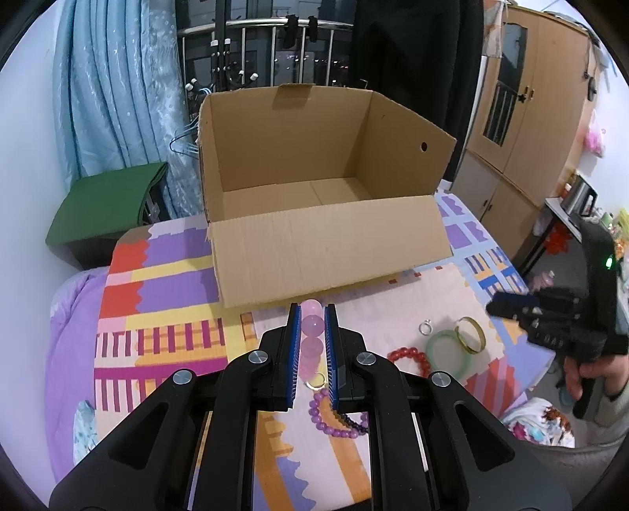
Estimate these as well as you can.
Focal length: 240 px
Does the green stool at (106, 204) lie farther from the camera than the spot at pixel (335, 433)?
yes
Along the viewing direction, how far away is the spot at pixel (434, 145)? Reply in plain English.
From where the picture was taken, the spot at pixel (434, 145) is about 11.4 in away.
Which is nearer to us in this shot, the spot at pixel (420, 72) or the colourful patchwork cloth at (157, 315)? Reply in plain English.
Between the colourful patchwork cloth at (157, 315) and the spot at pixel (420, 72), the nearer to the camera turns out to be the colourful patchwork cloth at (157, 315).
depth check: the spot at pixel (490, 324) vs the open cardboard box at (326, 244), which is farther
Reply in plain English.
Of the spot at pixel (490, 324) and the open cardboard box at (326, 244), the one sitting further away is the spot at pixel (490, 324).
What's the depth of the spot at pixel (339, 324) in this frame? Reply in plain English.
The spot at pixel (339, 324) is at a depth of 12.2 in.
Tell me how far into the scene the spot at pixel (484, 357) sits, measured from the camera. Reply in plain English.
In camera coordinates, the spot at pixel (484, 357) has a depth of 10.9 in.
